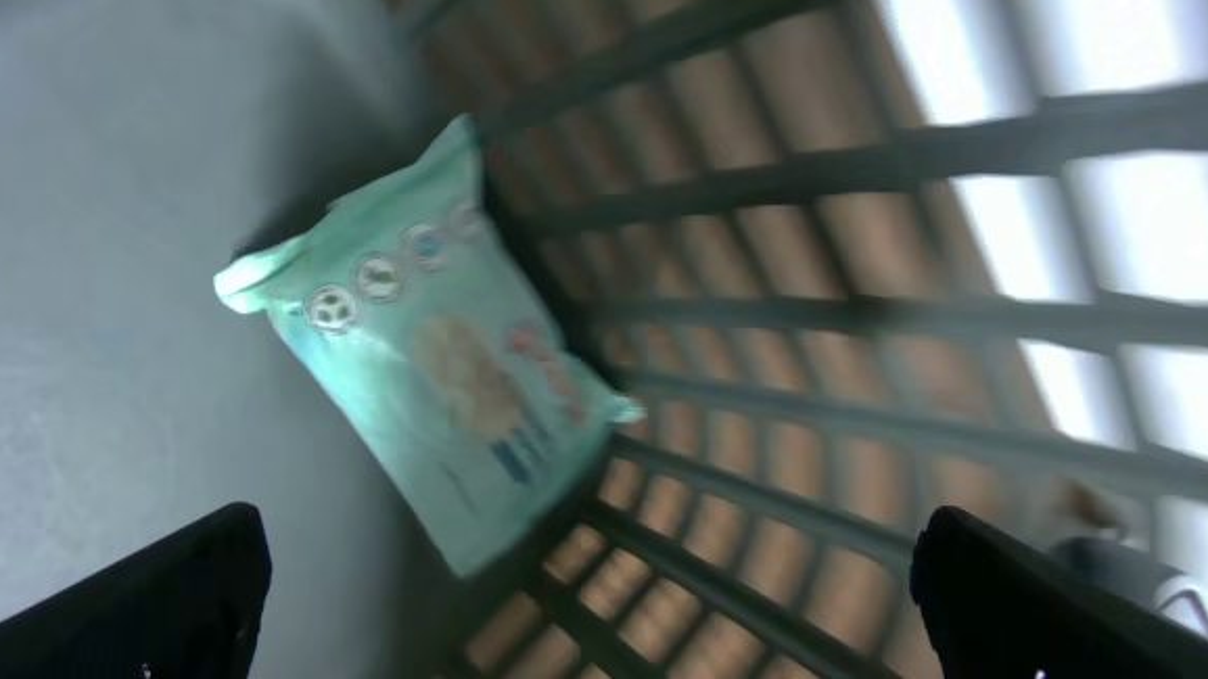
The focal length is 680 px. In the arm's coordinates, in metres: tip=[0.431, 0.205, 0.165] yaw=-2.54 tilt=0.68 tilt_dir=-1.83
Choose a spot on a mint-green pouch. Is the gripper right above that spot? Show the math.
Mint-green pouch: pixel (393, 293)
Where the gripper would land: (367, 406)
Error right in the image ≈ 0.006 m
Error up in the image ≈ 0.032 m
Image right, in the arm's axes = (cos(yaw), sin(yaw)) = (cos(-2.54), sin(-2.54)) = (-0.824, -0.566)
Image up, in the arm's axes = (-sin(yaw), cos(yaw)) = (0.566, -0.824)
Move = error right * image right + error up * image up = 0.006 * (-0.824, -0.566) + 0.032 * (0.566, -0.824) = (0.013, -0.030) m
Target = tip + move = (0.431, 0.205) + (0.013, -0.030) = (0.444, 0.175) m
Distance to move = sqrt(0.013^2 + (-0.030)^2) = 0.033 m
Lined up (within 0.02 m)? 0.033 >= 0.02, so no
